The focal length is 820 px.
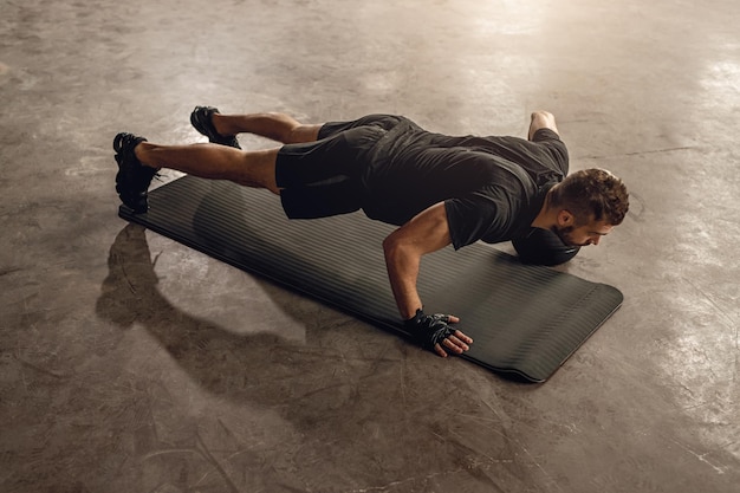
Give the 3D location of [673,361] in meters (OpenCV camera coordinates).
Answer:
(1.12, 0.42, 3.00)

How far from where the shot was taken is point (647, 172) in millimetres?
4273

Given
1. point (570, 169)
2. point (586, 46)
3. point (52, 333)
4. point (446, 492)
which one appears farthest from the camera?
point (586, 46)

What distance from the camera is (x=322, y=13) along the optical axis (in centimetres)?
638

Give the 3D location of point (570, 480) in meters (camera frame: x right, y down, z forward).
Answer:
(0.61, 0.71, 2.49)

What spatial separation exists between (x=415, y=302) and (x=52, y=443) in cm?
130

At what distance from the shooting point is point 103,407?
2.70m

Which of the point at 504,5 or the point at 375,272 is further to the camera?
the point at 504,5

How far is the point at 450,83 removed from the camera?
522 cm

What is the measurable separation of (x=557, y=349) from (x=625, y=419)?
37cm

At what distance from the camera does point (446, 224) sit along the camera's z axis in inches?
113

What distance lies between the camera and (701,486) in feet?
8.16

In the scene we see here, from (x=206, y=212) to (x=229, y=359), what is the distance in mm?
1044

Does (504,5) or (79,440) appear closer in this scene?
(79,440)

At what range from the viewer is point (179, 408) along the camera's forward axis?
8.89ft

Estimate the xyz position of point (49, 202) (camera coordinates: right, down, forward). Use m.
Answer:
(-1.51, -0.21, 3.84)

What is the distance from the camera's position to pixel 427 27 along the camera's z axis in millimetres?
6184

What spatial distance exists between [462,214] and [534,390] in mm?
661

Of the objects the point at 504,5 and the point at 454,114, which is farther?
the point at 504,5

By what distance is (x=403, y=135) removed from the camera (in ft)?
11.0

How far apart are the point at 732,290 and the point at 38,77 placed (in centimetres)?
414

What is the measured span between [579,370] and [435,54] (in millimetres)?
3293

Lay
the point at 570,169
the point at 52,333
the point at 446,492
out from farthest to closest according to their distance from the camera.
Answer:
the point at 570,169 → the point at 52,333 → the point at 446,492
